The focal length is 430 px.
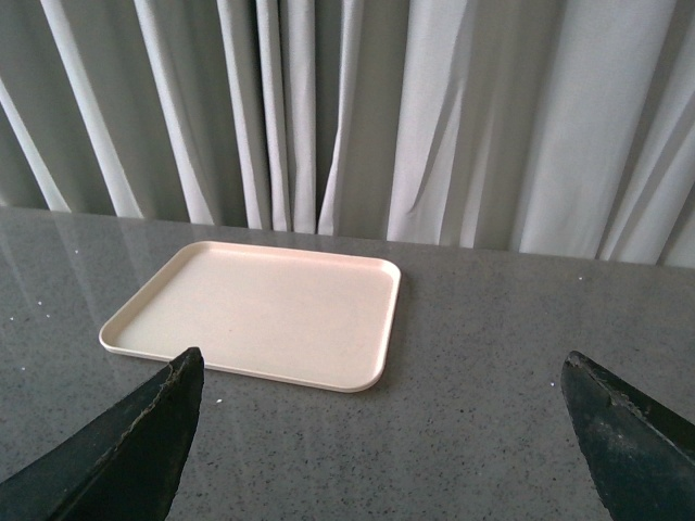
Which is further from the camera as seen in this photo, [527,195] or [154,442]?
[527,195]

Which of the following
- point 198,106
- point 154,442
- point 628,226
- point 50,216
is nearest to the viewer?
point 154,442

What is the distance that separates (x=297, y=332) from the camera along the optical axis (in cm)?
47.5

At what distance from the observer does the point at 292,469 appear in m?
0.339

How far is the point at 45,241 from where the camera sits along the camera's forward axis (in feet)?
2.164

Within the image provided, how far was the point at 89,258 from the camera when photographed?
615 millimetres

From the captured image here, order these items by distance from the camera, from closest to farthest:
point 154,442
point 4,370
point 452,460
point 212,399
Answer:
point 154,442 < point 452,460 < point 212,399 < point 4,370

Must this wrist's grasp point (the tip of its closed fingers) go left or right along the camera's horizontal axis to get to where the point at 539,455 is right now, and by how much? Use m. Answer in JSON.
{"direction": "right", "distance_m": 0.148}

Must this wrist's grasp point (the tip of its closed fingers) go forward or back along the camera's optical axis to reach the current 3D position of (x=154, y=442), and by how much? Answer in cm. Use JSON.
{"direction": "back", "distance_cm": 2.3}

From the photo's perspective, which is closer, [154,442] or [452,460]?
[154,442]

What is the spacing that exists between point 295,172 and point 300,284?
174mm

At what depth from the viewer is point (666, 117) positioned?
18.53 inches

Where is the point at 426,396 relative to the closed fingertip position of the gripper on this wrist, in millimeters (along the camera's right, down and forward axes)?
(65, 99, 301)

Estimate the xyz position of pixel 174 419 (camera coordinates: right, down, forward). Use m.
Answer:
(-0.034, 0.030, 0.084)

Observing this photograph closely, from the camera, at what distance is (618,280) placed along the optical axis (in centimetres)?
56.3

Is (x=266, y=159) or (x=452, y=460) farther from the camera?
(x=266, y=159)

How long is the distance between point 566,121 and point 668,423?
0.512m

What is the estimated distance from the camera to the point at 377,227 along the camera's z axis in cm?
66.4

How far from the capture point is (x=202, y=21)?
555 mm

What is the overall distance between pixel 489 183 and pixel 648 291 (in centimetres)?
24.2

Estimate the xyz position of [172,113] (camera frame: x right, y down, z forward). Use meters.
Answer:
(-0.243, -0.211, 0.595)

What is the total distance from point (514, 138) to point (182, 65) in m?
0.444

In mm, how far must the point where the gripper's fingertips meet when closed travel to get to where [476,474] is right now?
288

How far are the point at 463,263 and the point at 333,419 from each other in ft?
1.031

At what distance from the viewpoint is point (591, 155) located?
0.512 meters

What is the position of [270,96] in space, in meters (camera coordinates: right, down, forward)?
(-0.098, -0.217, 0.552)

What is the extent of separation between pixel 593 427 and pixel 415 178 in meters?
0.505
